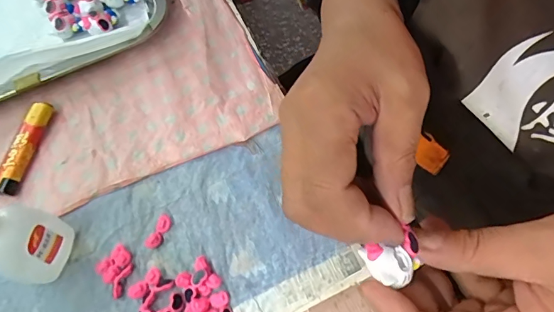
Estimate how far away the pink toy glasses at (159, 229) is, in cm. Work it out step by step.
Edges: (169, 215), (149, 248)
Actual size ≈ 2.8 cm
Size in the image = √((169 − 149)² + (248 − 215)²) = 39 px
Focal length ≈ 420 px
Distance from the camera = focal length × actual size / size in the image = 420 × 2.8 / 39 = 30.2 cm
